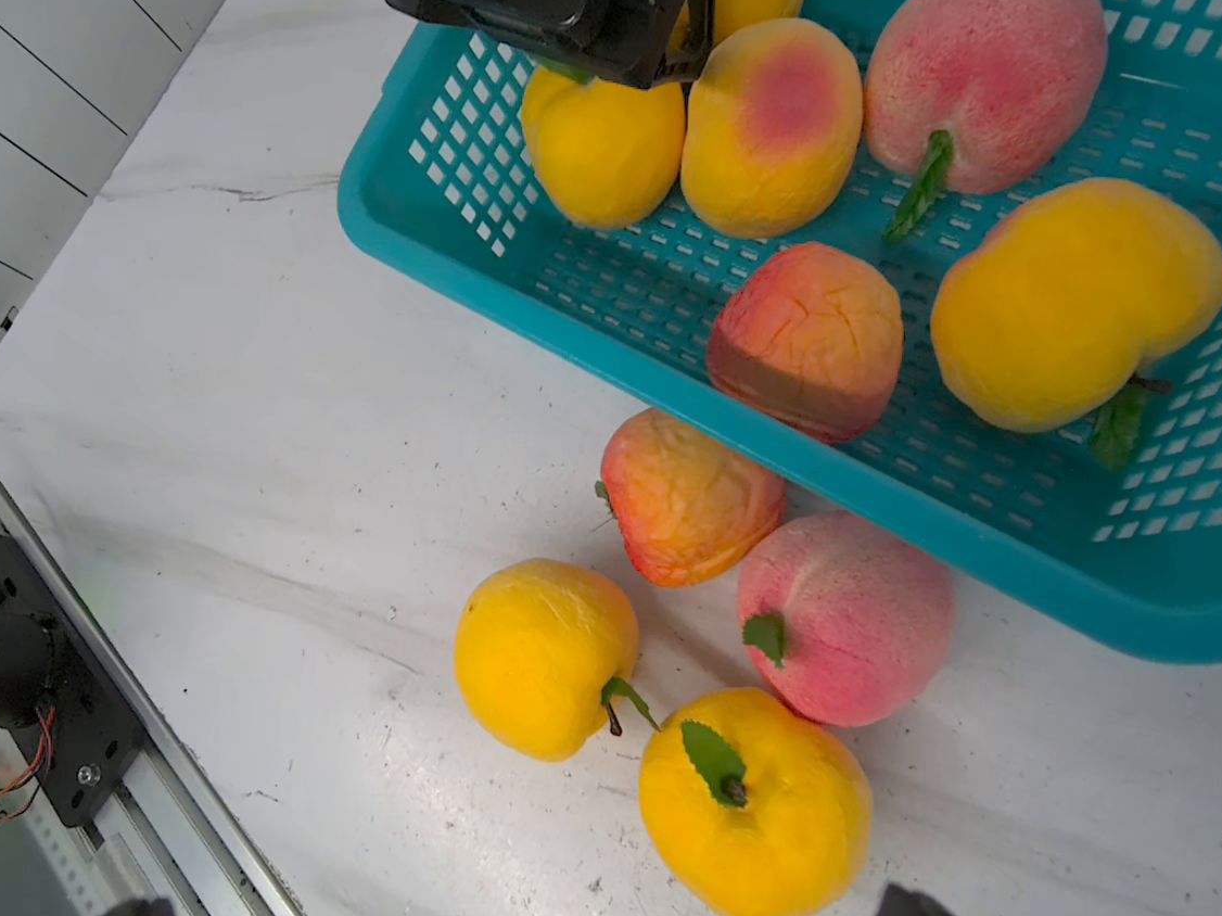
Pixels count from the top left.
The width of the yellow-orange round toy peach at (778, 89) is 0.07 meters.
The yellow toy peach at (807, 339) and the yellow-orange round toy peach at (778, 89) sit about 0.10 meters from each other.
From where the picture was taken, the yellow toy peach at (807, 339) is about 0.27 meters away.
